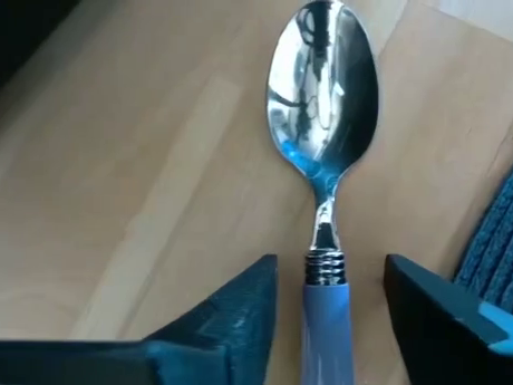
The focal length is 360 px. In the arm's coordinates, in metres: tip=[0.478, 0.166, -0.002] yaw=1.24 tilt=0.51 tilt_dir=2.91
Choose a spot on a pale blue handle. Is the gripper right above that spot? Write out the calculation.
Pale blue handle: at (327, 336)
Where the gripper would land: (330, 267)
Offset right in the picture ≈ -0.001 m
Offset up in the picture ≈ -0.019 m
Picture right, in the arm's axes = (cos(yaw), sin(yaw)) = (cos(1.24), sin(1.24)) = (0.325, 0.946)
Picture up, in the arm's axes = (-sin(yaw), cos(yaw)) = (-0.946, 0.325)
Move = offset right × picture right + offset up × picture up = -0.001 × (0.325, 0.946) + (-0.019) × (-0.946, 0.325) = (0.018, -0.007) m
Goal = tip + move = (0.478, 0.166) + (0.018, -0.007) = (0.496, 0.159) m
Length of the move = √(0.018² + (-0.007)²) = 0.019 m
Lined up (within 0.02 m)? 0.019 < 0.02, so yes
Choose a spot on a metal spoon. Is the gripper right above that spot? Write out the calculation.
Metal spoon: at (321, 102)
Where the gripper would land: (330, 267)
Offset right in the picture ≈ -0.002 m
Offset up in the picture ≈ 0.049 m
Picture right, in the arm's axes = (cos(yaw), sin(yaw)) = (cos(1.24), sin(1.24)) = (0.325, 0.946)
Picture up, in the arm's axes = (-sin(yaw), cos(yaw)) = (-0.946, 0.325)
Move = offset right × picture right + offset up × picture up = -0.002 × (0.325, 0.946) + 0.049 × (-0.946, 0.325) = (-0.047, 0.014) m
Goal = tip + move = (0.478, 0.166) + (-0.047, 0.014) = (0.431, 0.180) m
Length of the move = √((-0.047)² + 0.014²) = 0.049 m
Lined up (within 0.02 m)? 0.049 ≥ 0.02, so no
